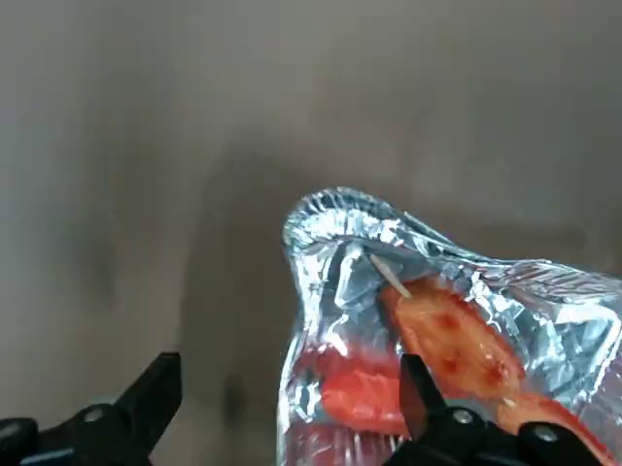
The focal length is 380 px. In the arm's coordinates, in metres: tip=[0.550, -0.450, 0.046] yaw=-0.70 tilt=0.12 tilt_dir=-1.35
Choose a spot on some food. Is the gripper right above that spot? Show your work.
Food: pixel (457, 340)
Spot straight below the gripper: (292, 360)
Offset right in the image ~ 0.065 m
Offset up in the image ~ 0.011 m
Image right, in the arm's axes = (cos(yaw), sin(yaw)) = (cos(-0.70), sin(-0.70)) = (0.765, -0.644)
Image up, in the arm's axes = (-sin(yaw), cos(yaw)) = (0.644, 0.765)
Move = offset right * image right + offset up * image up = 0.065 * (0.765, -0.644) + 0.011 * (0.644, 0.765) = (0.057, -0.033) m
New position = tip + move = (0.550, -0.450) + (0.057, -0.033) = (0.607, -0.483) m
Distance to move = sqrt(0.057**2 + (-0.033)**2) = 0.066 m
Lined up (within 0.02 m)? 0.066 >= 0.02, so no
